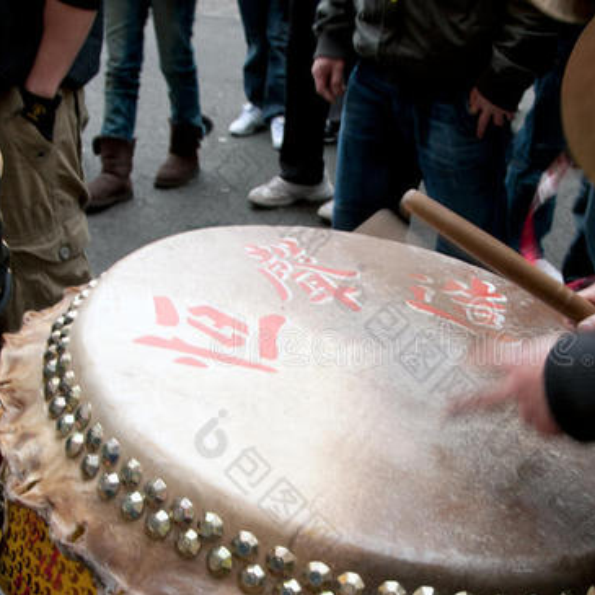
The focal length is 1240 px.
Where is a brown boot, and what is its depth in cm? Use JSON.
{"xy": [111, 173], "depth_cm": 393.6}
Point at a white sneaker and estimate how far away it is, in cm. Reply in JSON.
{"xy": [289, 193], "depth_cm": 410.0}
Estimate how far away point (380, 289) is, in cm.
172.4
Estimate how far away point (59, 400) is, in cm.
146.4
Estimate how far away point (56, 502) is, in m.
1.369
